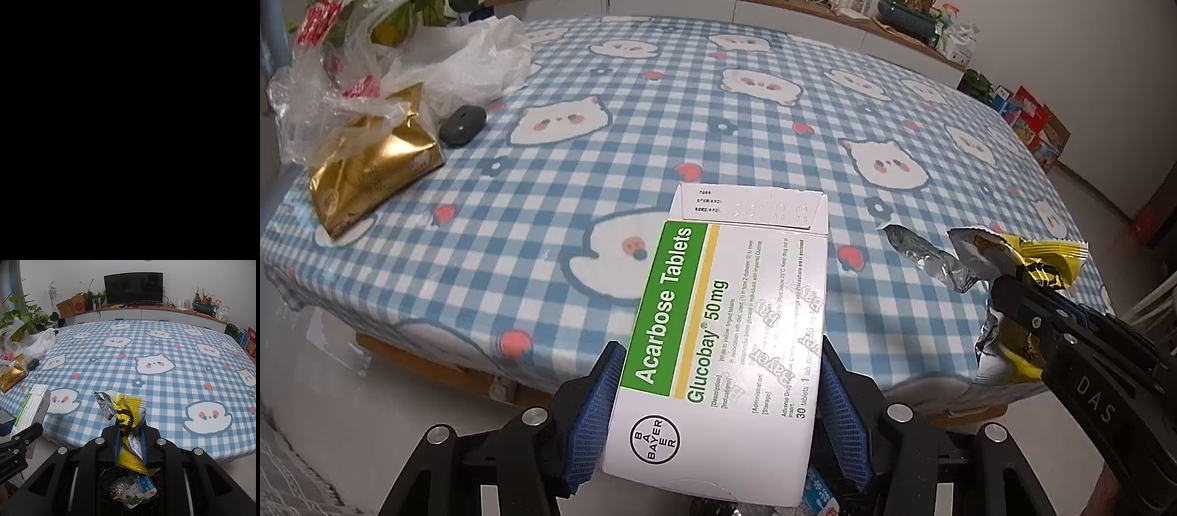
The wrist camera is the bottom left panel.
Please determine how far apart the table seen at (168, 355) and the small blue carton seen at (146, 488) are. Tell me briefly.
I get 0.523 m.
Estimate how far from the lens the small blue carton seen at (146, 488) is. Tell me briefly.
I'd estimate 0.373 m.
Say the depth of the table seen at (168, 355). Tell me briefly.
0.342 m from the camera.
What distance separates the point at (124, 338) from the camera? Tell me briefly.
Looks like 0.430 m.
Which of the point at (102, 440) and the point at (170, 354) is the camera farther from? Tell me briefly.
The point at (170, 354) is the farther one.
